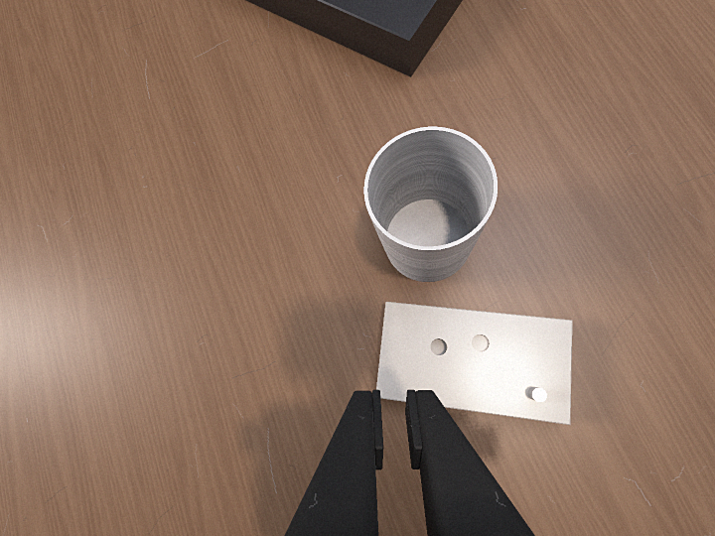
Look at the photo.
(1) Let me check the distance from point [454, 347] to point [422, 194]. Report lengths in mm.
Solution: 86
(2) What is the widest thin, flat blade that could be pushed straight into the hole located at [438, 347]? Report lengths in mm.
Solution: 8
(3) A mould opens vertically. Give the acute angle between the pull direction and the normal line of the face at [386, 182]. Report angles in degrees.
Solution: 89
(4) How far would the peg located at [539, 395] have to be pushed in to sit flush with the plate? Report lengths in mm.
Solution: 8
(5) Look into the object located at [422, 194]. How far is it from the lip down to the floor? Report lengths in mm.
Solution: 74
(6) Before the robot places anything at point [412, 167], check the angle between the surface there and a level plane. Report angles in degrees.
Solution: 89
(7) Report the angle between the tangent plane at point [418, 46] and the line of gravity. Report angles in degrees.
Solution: 0
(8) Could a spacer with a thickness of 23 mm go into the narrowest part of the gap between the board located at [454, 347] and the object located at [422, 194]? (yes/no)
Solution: no
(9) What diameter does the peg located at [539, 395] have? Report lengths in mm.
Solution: 6
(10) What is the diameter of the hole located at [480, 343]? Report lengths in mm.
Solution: 9
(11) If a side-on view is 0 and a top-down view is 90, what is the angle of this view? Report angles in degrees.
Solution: 75
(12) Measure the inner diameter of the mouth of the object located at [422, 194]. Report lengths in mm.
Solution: 49
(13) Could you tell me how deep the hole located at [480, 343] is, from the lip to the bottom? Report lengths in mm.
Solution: 3
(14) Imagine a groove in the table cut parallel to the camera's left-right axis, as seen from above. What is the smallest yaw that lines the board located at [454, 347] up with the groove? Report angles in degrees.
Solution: 7
